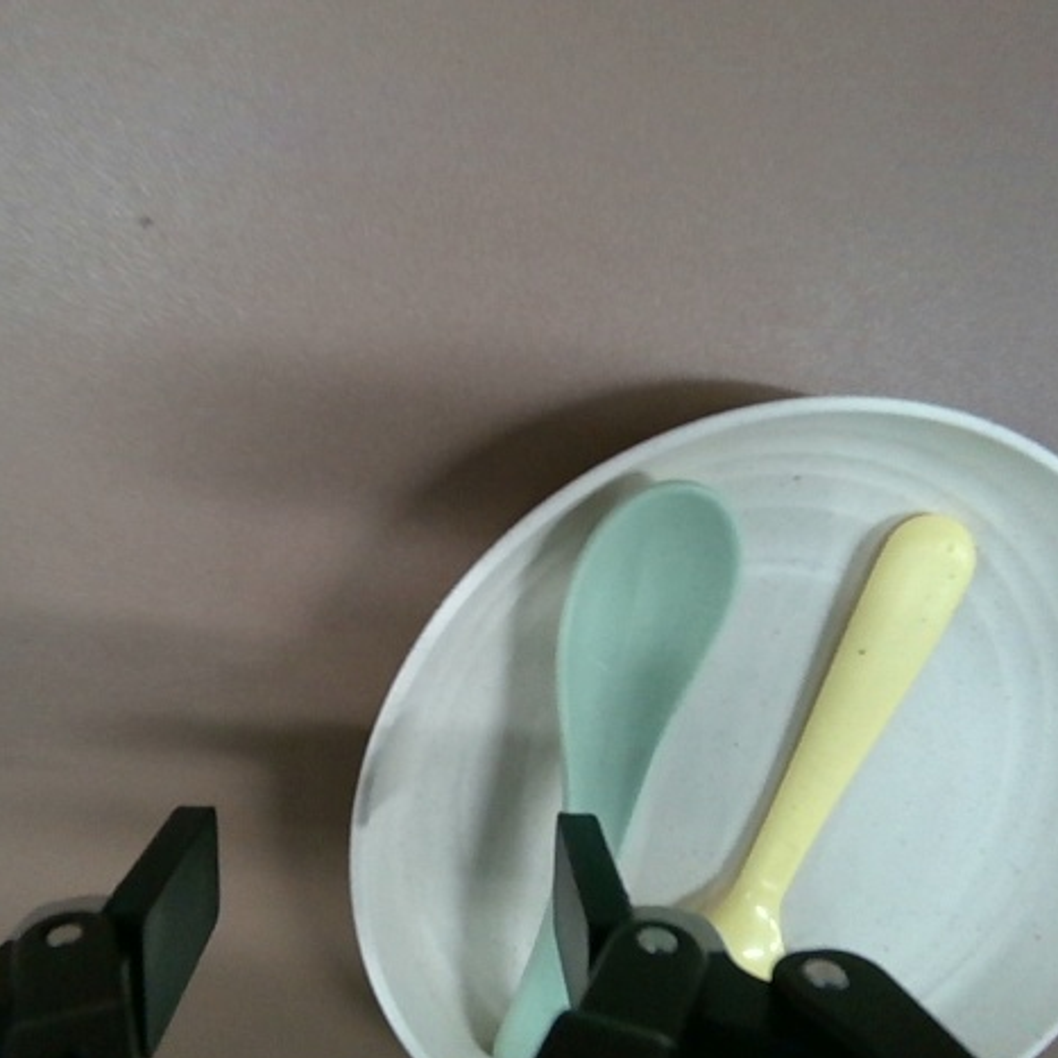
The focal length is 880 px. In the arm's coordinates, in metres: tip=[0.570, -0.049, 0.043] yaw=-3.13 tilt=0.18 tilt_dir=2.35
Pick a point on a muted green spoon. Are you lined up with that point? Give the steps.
Muted green spoon: at (651, 587)
Where the gripper would land: (376, 811)
Offset right in the image ≈ 0.063 m
Offset up in the image ≈ 0.045 m
Image right, in the arm's axes = (cos(yaw), sin(yaw)) = (cos(-3.13), sin(-3.13)) = (-1.000, -0.012)
Image up, in the arm's axes = (-sin(yaw), cos(yaw)) = (0.012, -1.000)
Move = offset right × image right + offset up × image up = 0.063 × (-1.000, -0.012) + 0.045 × (0.012, -1.000) = (-0.062, -0.046) m
New position = tip + move = (0.570, -0.049) + (-0.062, -0.046) = (0.508, -0.095) m
Distance to move = √((-0.062)² + (-0.046)²) = 0.077 m
Lined up (within 0.02 m)? 0.077 ≥ 0.02, so no
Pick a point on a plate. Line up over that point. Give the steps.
Plate: at (984, 862)
Where the gripper would land: (376, 811)
Offset right in the image ≈ 0.166 m
Offset up in the image ≈ -0.040 m
Image right, in the arm's axes = (cos(yaw), sin(yaw)) = (cos(-3.13), sin(-3.13)) = (-1.000, -0.012)
Image up, in the arm's axes = (-sin(yaw), cos(yaw)) = (0.012, -1.000)
Move = offset right × image right + offset up × image up = 0.166 × (-1.000, -0.012) + (-0.040) × (0.012, -1.000) = (-0.166, 0.038) m
New position = tip + move = (0.570, -0.049) + (-0.166, 0.038) = (0.404, -0.011) m
Distance to move = √((-0.166)² + 0.038²) = 0.170 m
Lined up before the move (within 0.02 m)? 0.170 ≥ 0.02, so no
